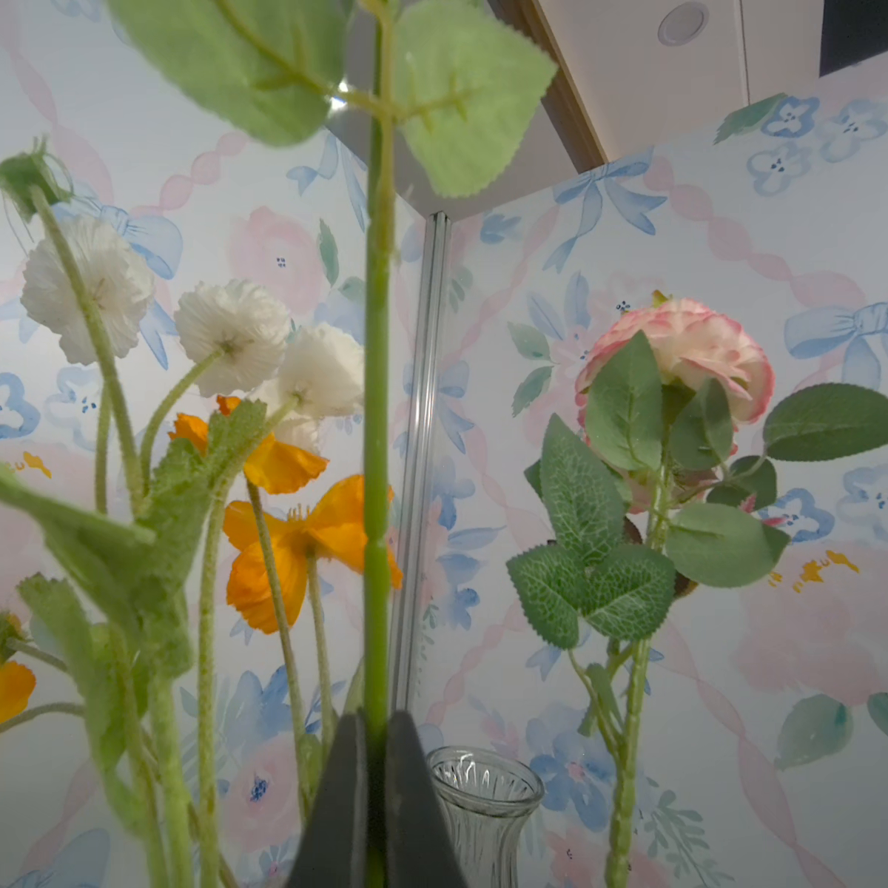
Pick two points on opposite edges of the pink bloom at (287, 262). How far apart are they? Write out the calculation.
Actual size ~ 14.6 cm
Edges: (232, 228), (324, 286)
Apparent size = sqrt((324 - 232)**2 + (286 - 228)**2) = 109 px
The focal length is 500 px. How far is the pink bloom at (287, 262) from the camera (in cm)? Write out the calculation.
Distance = focal length * actual size / apparent size = 500 * 14.6 / 109 = 67.0 cm
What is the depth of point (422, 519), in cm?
84.6
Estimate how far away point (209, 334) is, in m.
0.22
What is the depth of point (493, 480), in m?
0.79
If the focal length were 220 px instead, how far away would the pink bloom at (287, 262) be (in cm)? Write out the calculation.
Distance = focal length * actual size / apparent size = 220 * 14.6 / 109 = 29.5 cm
